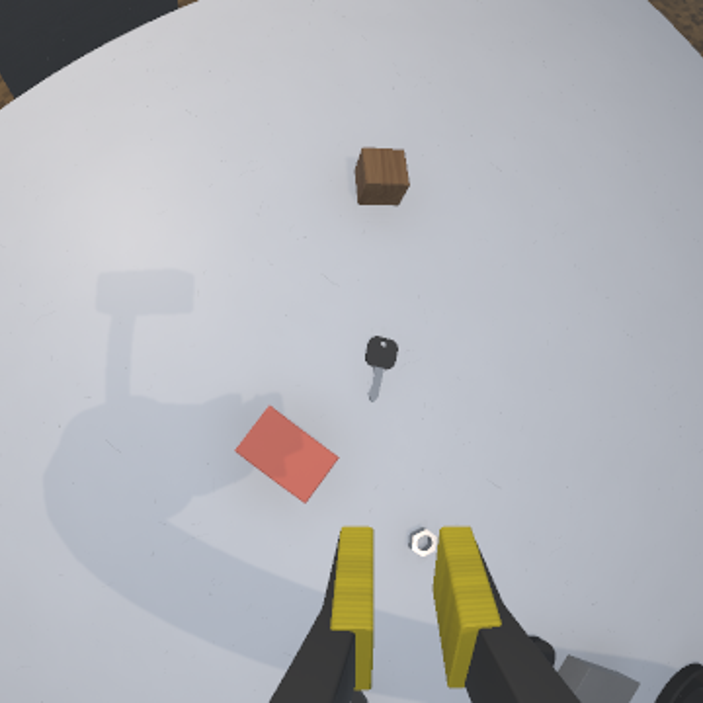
In the gripper frame, what is the left/right and up/down move toward the cube at pixel [381, 176]?
Answer:
0.002 meters left, 0.123 meters up
How far should the end effector advance along its axis to be level with the cube at pixel [381, 176]?
Answer:
Approximately 0.221 meters
What's the approach distance from the fingertips to the key?
Answer:
Approximately 0.194 meters
Q: in the gripper's frame, how should the end effector translate to align with the surface at [338, 112]?
Answer:
0.035 meters left, 0.186 meters up
gripper to the block at pixel [596, 682] move?? left right up down fwd back
Answer:
0.163 meters right, 0.224 meters down, 0.094 meters forward
How far past the fingertips, in the pointing direction, is the nut at pixel [424, 549]?
Answer:
Approximately 0.144 meters
